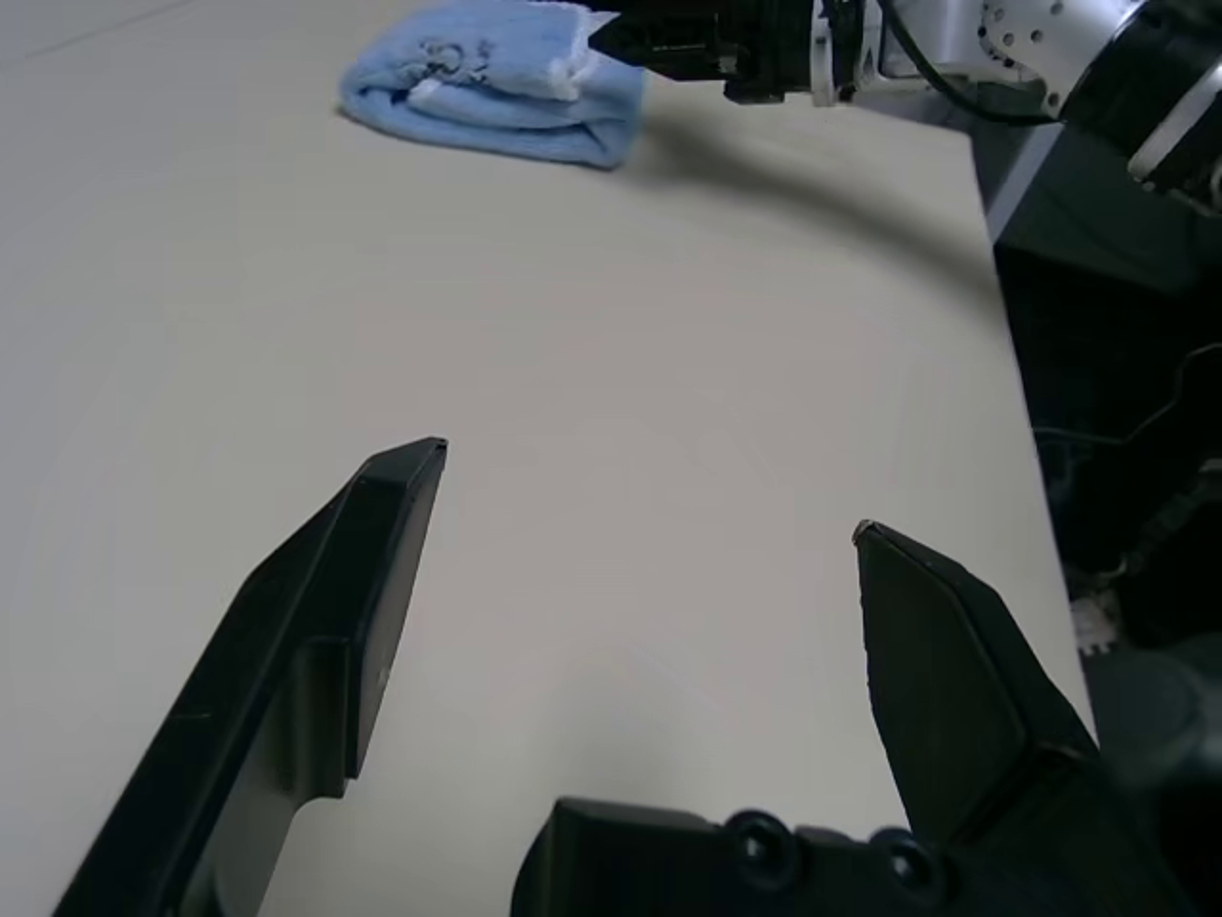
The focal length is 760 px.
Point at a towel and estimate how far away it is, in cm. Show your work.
Pixel: (503, 86)
Edge pixels: (365, 53), (643, 95)
Apparent size = √((643 − 365)² + (95 − 53)²) = 281 px
Real size ≈ 17.4 cm
Depth = focal length × real size ÷ apparent size = 760 × 17.4 ÷ 281 = 47.1 cm
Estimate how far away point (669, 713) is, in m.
0.21
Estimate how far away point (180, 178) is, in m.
0.40
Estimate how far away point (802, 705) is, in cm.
21.7
